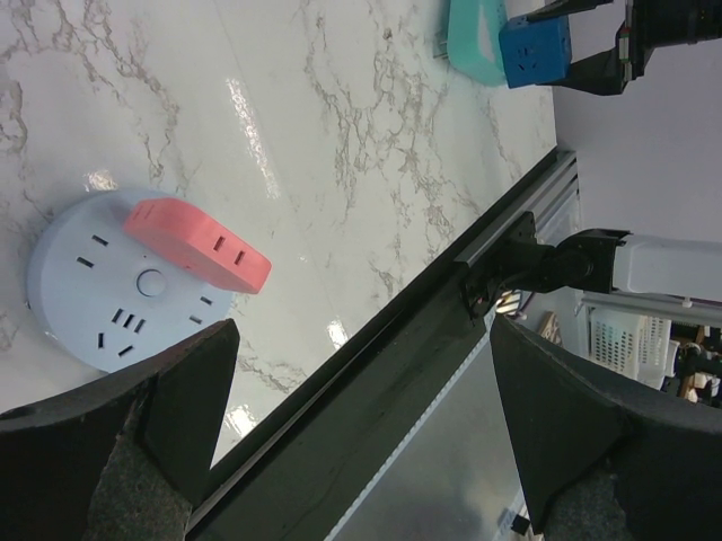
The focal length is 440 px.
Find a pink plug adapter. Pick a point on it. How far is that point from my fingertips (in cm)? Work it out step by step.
Where the fingertips would meet: at (362, 327), depth ≈ 14.9 cm
Pink plug adapter: at (176, 230), depth ≈ 19.2 cm
Forward = object depth - fingertip depth = 19.2 - 14.9 = 4.3 cm
Right of the fingertips ≈ -8.2 cm
Down from the fingertips ≈ -3.7 cm
Distance = √(forward² + right² + down²) = √(4.3² + (-8.2)² + (-3.7)²) = 10.0 cm
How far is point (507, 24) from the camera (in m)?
0.452
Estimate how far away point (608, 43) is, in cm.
64.1
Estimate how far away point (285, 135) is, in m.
0.326
